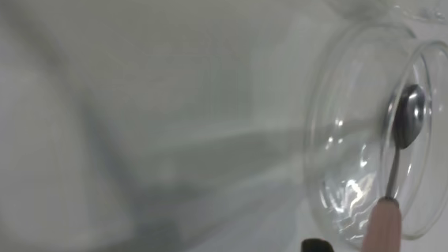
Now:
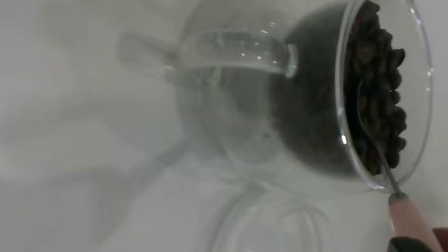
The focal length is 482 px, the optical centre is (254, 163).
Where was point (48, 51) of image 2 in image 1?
out of view
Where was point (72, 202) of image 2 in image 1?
[167, 80]
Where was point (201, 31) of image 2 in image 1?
out of view
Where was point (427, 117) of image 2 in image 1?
out of view
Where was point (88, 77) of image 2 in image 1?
out of view
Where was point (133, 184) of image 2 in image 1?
[234, 42]
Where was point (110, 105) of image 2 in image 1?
out of view
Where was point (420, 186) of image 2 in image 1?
out of view
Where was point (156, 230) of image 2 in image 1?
[268, 103]
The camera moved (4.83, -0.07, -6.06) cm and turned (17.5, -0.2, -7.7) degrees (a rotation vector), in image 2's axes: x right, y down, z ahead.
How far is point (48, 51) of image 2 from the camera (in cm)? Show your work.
Match in image 1: out of view, so can't triangulate
Estimated depth ≈ 17.9 cm
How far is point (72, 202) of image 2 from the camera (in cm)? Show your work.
Match in image 1: (167, 80)
Lens distortion: small
Without the rotation = (167, 80) rotated by (-17.5, 0.2, 7.7) degrees = (171, 217)
Shift in x = 171 − 72 = 99 px
Pixels from centre = 171 − 254 = -83 px
Depth = (focal length × move right − pixels from centre × move ahead) / shift = (482 × 4.83 − (-83) × (-6.06)) / 99 = (2328.06 − 502.98) / 99 = 1825.08 / 99 = 18.4 cm
